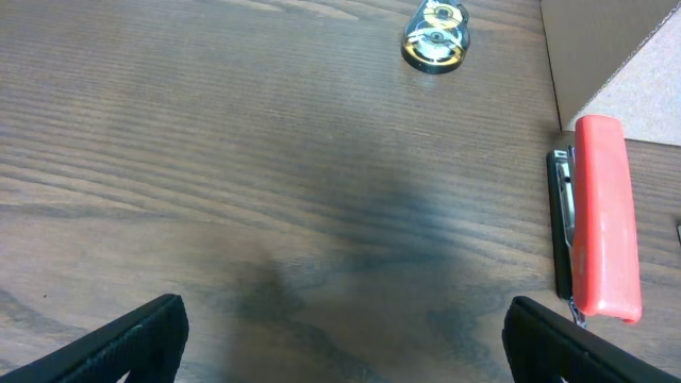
The left-right offset of the red stapler at (590, 179) with respect to the end effector is 12 centimeters to the right.
Along the tool axis, the red stapler at (590, 179) sits beyond the tool tip by 8 centimeters.
